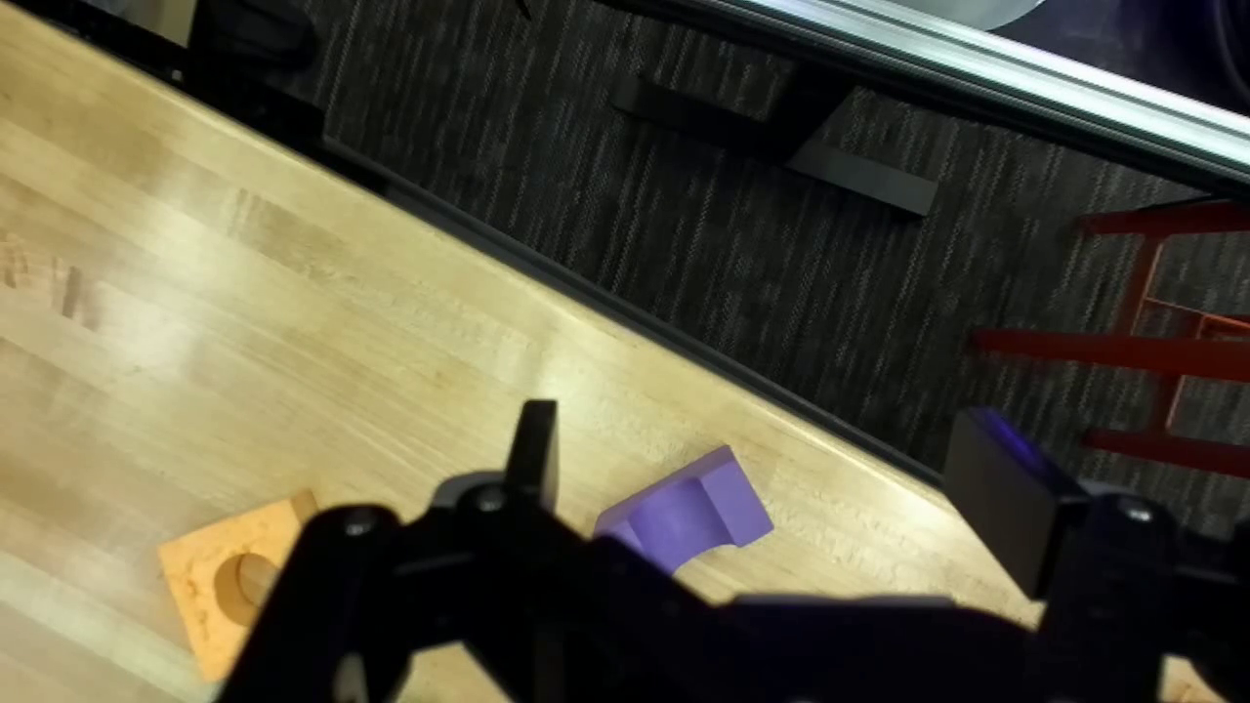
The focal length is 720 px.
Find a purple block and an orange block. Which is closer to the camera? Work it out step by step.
Purple block: pixel (718, 493), depth ≈ 32.8 cm
Orange block: pixel (199, 575), depth ≈ 36.2 cm
Depths: 32.8 < 36.2
Closer: purple block
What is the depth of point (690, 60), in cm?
131.9
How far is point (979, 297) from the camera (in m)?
1.322
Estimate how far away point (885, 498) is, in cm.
35.9
